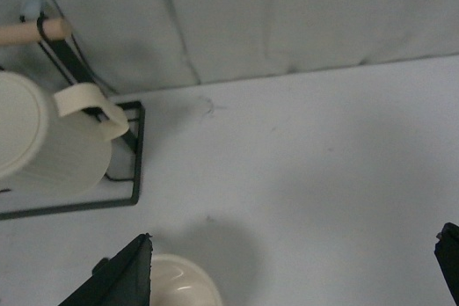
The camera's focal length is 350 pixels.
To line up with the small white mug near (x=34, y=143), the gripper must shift left.
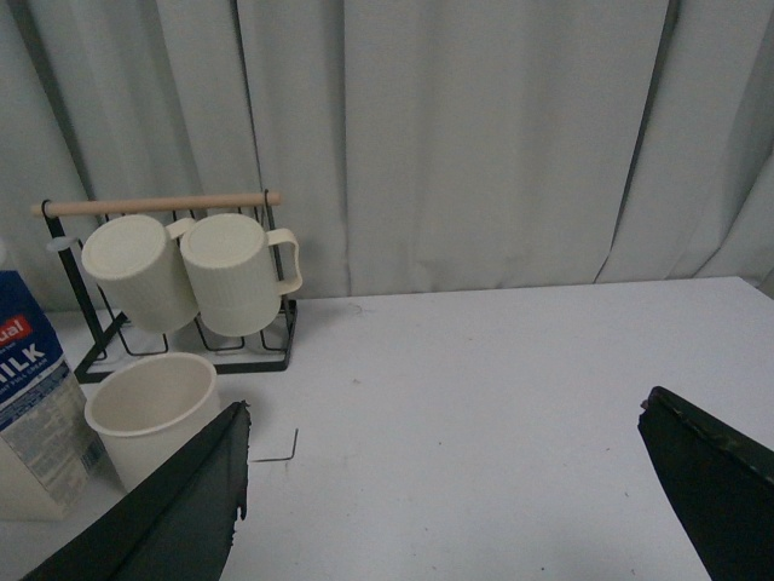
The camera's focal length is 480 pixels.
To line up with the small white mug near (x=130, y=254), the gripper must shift left.
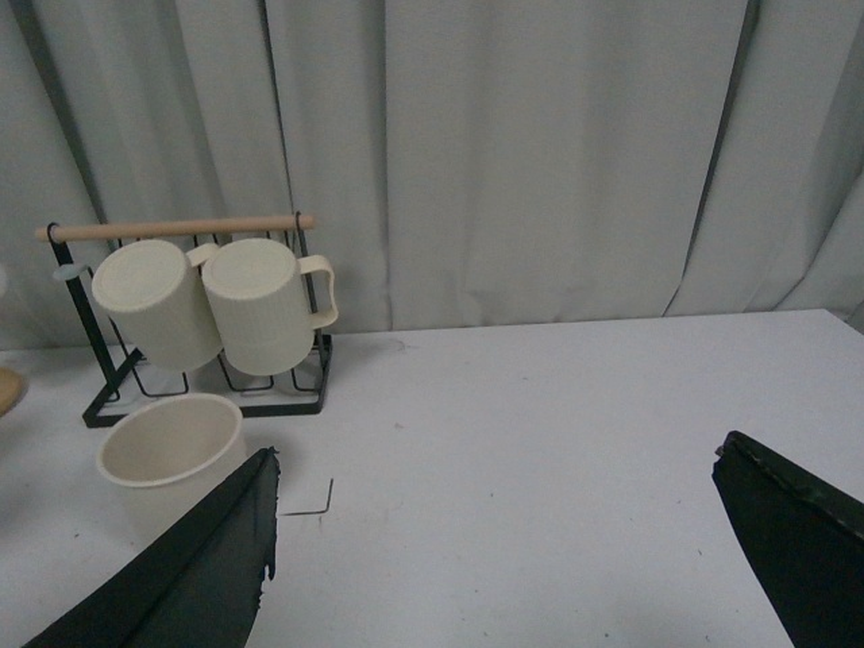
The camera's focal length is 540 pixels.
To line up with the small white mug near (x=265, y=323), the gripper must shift left.
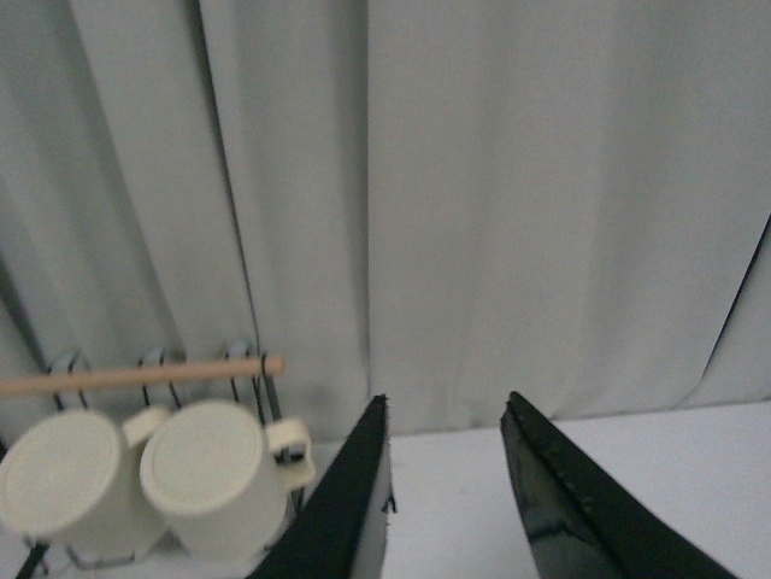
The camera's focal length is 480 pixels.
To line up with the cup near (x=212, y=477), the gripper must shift left.
